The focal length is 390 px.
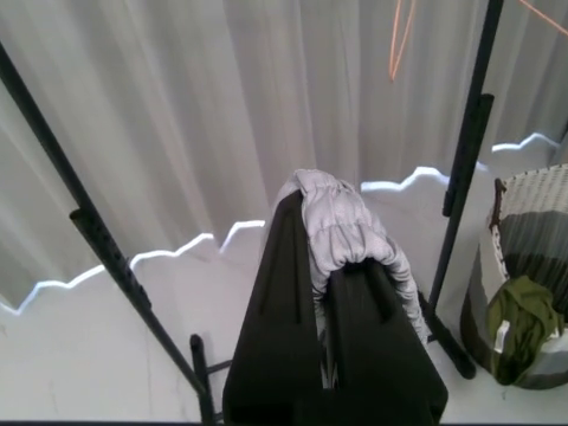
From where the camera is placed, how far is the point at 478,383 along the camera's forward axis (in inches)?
41.41

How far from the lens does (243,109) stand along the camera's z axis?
1257mm

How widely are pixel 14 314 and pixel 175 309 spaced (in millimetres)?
630

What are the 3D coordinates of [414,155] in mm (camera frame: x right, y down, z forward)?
(553, -242, 1625)

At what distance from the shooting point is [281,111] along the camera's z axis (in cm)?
131.7

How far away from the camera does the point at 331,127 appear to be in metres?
1.405

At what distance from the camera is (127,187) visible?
1317mm

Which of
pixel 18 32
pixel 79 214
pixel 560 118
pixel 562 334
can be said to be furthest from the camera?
pixel 560 118

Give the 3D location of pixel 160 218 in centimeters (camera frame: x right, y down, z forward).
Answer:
(-46.5, 2.1, 143.6)

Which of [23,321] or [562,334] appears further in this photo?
[23,321]

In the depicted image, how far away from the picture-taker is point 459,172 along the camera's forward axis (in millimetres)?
824

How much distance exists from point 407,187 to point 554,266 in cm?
65.2

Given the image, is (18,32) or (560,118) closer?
(18,32)

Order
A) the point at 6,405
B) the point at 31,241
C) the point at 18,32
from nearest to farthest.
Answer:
the point at 18,32 < the point at 6,405 < the point at 31,241

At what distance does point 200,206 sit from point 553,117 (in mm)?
1574

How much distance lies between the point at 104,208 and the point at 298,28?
2.900 ft

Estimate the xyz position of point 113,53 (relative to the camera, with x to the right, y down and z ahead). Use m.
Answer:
(-0.472, -0.440, 1.045)

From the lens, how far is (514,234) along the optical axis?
1108mm

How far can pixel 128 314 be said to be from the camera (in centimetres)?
135.2

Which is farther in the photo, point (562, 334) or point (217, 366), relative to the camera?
point (217, 366)

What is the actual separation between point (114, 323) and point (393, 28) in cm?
135.9

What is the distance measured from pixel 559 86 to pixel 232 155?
1389mm

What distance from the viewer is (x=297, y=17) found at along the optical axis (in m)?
1.122
